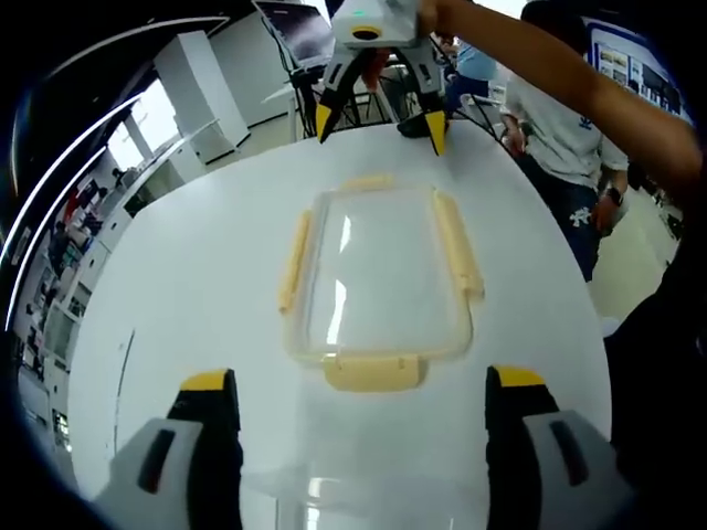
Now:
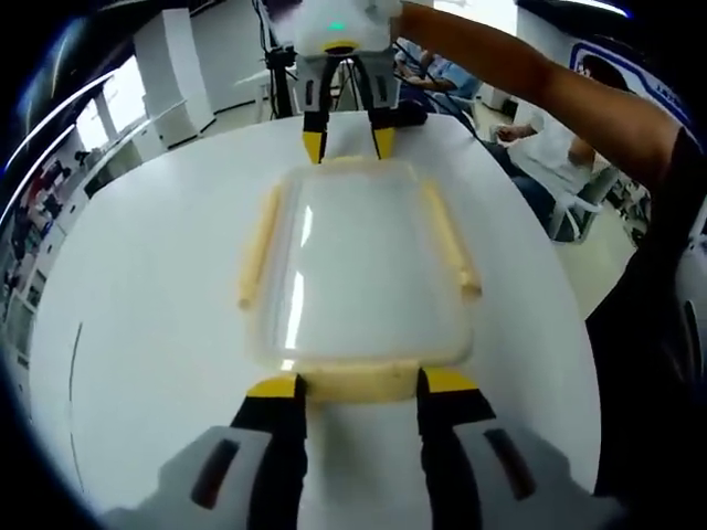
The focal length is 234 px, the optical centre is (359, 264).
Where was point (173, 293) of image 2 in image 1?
[221, 301]
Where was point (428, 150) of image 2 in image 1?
[449, 160]
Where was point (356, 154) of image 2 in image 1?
[381, 169]
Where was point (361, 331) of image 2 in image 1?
[379, 332]
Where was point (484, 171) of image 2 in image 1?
[503, 176]
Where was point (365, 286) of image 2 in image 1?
[384, 293]
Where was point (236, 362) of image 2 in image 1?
[275, 358]
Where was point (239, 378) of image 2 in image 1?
[278, 375]
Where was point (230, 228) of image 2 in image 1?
[270, 244]
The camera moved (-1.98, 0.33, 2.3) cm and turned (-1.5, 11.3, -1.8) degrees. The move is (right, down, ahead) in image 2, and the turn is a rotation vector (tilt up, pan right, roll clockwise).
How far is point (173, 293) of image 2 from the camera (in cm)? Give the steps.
In image 1: (221, 301)
Lens distortion: too large to triangulate
Estimated depth ≈ 15.6 cm
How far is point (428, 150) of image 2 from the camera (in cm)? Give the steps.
In image 1: (449, 160)
Lens distortion: too large to triangulate
Estimated depth ≈ 27.0 cm
